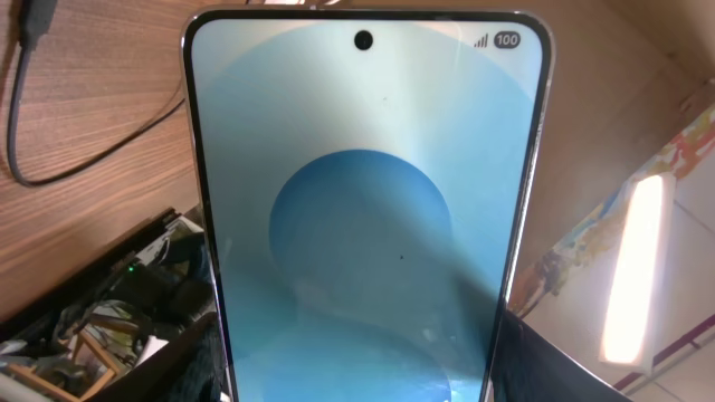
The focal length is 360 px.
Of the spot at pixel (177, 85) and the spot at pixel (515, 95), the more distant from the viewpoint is the spot at pixel (177, 85).
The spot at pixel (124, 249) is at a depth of 20.1 inches.
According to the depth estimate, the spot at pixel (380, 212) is 3.1 inches from the camera.
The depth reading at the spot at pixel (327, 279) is 3.3 inches.
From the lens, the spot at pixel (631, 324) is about 92.3 inches away.
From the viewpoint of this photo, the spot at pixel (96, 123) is 11.5 inches away.
